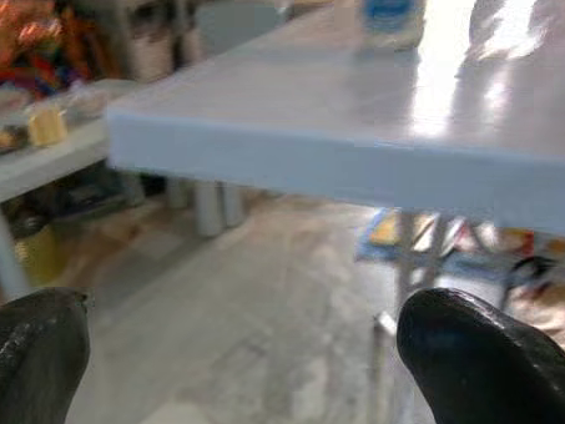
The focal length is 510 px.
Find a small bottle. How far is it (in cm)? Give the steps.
Pixel: (393, 11)
Endpoints: (362, 19), (423, 19)
Apparent size = 423 - 362 = 61 px
Physical size ≈ 4.9 cm
Depth = focal length * physical size / apparent size = 510 * 4.9 / 61 = 41.0 cm
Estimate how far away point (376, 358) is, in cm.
115.6
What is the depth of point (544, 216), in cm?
25.3
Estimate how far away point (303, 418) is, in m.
1.049
